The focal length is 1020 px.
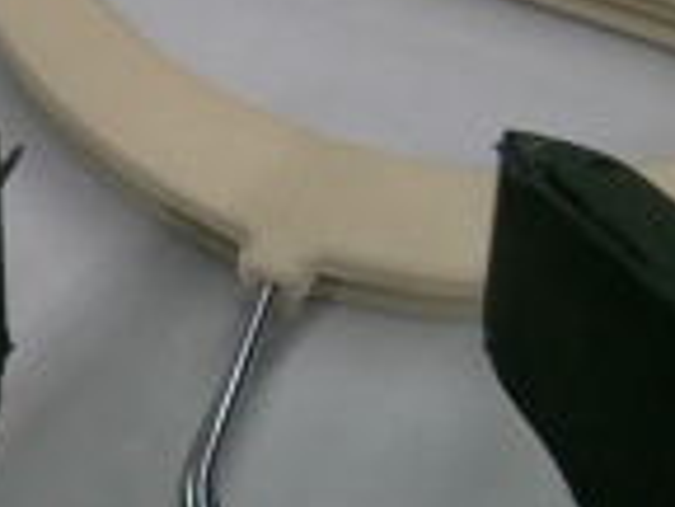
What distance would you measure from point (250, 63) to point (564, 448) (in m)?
0.09

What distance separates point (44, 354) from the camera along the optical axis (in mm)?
133

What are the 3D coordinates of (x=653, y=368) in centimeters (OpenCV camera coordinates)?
(2.2, 0.8, 8.0)

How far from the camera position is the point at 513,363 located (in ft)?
0.32

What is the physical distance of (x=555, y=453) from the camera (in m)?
0.09

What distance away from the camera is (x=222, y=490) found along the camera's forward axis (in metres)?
0.13

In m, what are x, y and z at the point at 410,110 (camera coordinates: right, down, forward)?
(0.011, -0.023, 0.163)

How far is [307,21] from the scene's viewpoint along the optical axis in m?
0.17

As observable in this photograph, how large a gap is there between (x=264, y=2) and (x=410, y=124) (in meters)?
0.03

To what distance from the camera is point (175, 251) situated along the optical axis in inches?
5.62

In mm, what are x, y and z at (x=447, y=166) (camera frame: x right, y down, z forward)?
(15, -13, 150)

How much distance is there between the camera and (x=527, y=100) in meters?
0.17

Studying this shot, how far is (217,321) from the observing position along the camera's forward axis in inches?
5.52

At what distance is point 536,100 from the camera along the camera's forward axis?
0.17m

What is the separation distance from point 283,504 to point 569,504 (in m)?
0.04

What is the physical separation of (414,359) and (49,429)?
5.0cm

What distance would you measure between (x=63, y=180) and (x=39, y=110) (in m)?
0.01
